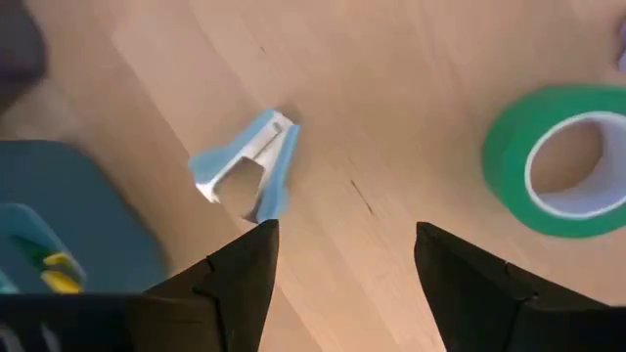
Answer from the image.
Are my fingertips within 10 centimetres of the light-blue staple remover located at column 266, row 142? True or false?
true
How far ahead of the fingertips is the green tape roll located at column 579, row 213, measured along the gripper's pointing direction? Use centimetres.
1.6 centimetres
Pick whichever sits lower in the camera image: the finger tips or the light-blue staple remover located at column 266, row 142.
the finger tips
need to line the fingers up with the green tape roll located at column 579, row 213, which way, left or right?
right
